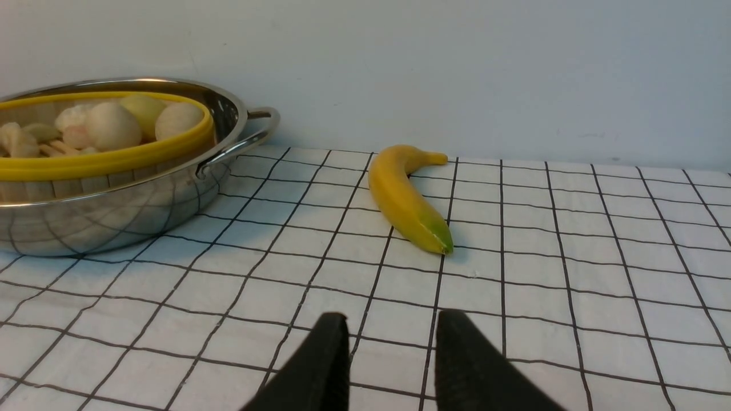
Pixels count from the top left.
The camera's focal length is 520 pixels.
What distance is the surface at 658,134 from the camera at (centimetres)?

53.9 cm

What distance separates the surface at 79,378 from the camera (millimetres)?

326 mm

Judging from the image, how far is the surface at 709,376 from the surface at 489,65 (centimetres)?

33.1 cm

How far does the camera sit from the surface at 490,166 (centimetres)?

56.1 cm

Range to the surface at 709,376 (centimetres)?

32.3 cm

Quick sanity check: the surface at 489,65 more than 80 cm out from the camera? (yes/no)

no

